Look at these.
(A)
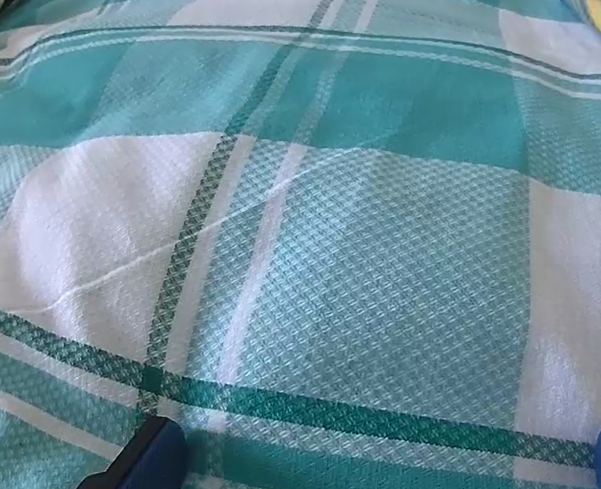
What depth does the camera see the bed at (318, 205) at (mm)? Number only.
128

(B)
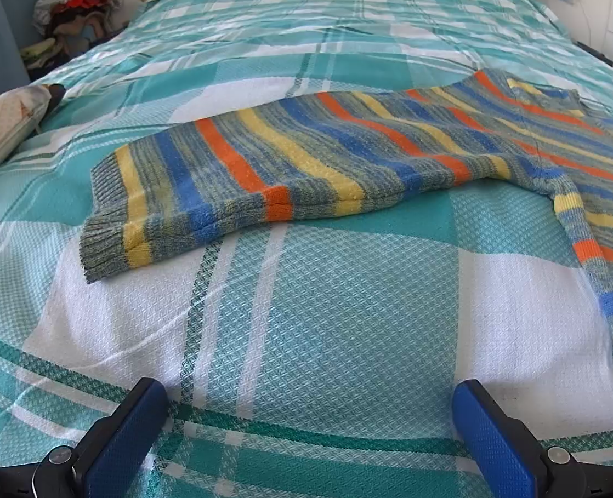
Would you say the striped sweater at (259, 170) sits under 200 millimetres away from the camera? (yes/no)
yes

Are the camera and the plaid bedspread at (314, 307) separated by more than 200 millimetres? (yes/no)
no

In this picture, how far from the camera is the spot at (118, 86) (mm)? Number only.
310

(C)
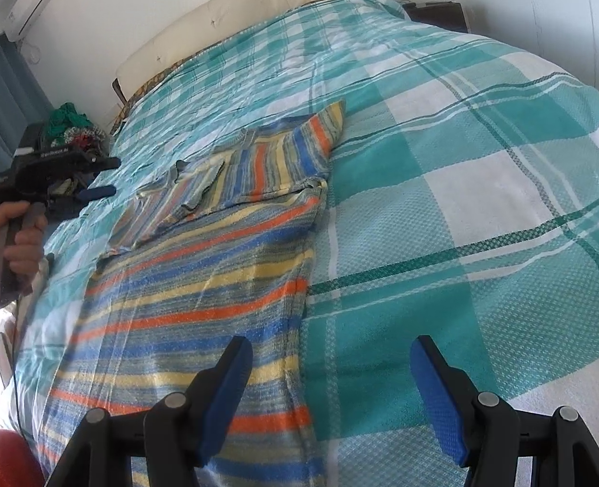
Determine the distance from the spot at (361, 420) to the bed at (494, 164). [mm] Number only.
187

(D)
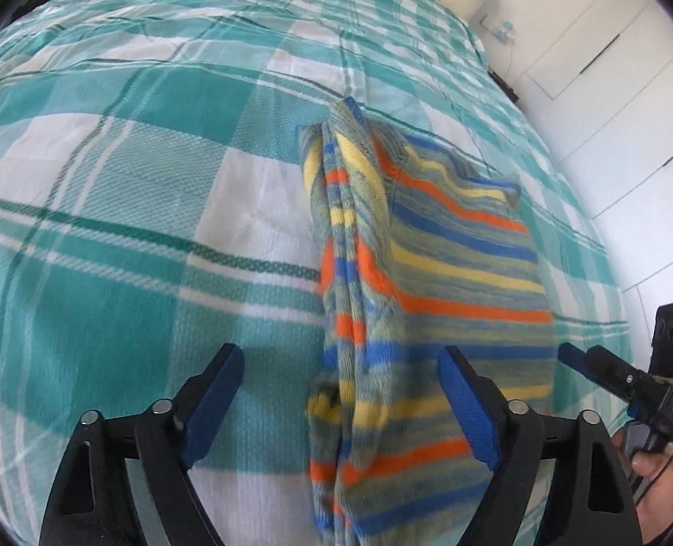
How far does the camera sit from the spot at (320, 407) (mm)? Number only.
108

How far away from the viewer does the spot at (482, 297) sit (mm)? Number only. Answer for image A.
105

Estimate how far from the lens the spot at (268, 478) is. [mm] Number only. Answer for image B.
72

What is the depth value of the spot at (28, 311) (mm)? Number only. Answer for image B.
108

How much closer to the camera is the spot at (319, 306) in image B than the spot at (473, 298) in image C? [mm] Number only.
23

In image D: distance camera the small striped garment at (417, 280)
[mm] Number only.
144

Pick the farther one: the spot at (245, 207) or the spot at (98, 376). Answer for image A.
spot at (245, 207)

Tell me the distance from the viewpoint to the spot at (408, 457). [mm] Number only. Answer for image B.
74

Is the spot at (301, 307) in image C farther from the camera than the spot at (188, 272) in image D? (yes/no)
yes

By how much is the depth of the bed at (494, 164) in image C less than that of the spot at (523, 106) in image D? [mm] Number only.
1126

